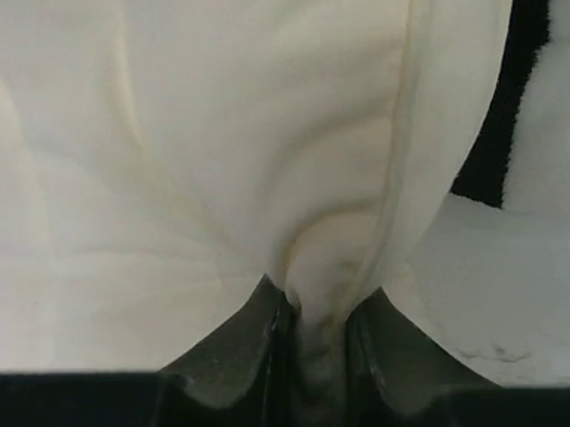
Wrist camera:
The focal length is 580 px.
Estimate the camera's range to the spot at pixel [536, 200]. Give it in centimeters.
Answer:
Roughly 16 centimeters from the viewpoint.
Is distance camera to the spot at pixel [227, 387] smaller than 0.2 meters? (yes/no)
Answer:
yes
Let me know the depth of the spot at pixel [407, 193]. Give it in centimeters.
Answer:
Looks like 12 centimeters.
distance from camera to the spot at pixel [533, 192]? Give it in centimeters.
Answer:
Roughly 16 centimeters from the viewpoint.
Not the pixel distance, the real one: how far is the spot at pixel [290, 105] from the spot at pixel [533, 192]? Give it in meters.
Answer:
Around 0.07 meters, point to point.
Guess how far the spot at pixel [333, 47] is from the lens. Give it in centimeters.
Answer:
The spot at pixel [333, 47] sits about 14 centimeters away.
